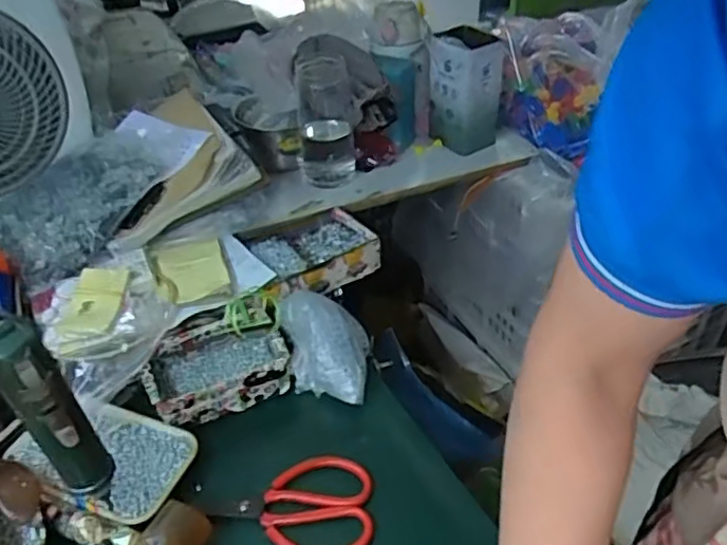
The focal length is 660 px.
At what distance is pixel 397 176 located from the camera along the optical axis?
100.6 cm

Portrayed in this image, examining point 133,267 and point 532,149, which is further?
point 532,149

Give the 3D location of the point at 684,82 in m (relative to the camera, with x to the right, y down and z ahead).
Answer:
(0.117, -0.069, 0.240)

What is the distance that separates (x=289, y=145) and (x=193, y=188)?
0.722 ft

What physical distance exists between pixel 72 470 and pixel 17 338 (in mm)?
148

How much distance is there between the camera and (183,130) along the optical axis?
92.6 centimetres

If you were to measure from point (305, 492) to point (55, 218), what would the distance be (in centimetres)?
47.6

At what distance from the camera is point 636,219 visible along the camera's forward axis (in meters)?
0.291

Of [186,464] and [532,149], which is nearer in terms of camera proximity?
[186,464]

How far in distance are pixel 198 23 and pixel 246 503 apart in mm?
1832

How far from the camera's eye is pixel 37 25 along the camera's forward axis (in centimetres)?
88.2

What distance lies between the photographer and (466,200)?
1.021 metres

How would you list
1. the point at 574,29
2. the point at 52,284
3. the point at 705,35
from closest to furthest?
the point at 705,35
the point at 52,284
the point at 574,29

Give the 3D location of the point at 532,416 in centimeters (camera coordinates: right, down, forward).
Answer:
(10.1, 8.6, 39.1)

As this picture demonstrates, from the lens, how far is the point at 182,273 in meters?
0.804

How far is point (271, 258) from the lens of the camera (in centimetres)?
85.0

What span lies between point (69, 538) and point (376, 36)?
2.702 feet

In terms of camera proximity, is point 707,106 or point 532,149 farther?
point 532,149

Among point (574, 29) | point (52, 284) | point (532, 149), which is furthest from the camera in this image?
point (574, 29)

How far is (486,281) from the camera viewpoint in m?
1.189

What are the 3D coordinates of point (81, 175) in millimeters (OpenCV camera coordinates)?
(-375, -129, 873)

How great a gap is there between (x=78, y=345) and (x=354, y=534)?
351mm

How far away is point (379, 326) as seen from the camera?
4.472 feet
